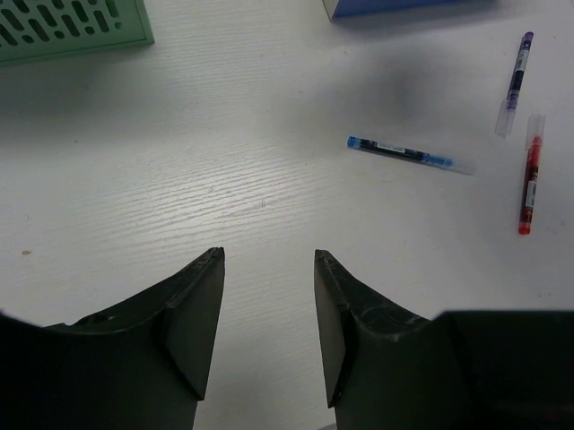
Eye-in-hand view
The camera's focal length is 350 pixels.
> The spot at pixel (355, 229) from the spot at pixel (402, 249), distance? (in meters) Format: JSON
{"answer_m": 0.051}
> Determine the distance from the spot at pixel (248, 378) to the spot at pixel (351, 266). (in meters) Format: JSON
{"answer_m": 0.134}
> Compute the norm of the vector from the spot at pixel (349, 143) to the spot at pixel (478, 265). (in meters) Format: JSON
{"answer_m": 0.181}
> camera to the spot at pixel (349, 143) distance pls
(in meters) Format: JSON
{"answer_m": 0.349}
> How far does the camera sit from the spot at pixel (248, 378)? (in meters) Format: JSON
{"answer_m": 0.297}
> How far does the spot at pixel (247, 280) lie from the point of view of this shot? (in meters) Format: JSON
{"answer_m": 0.312}
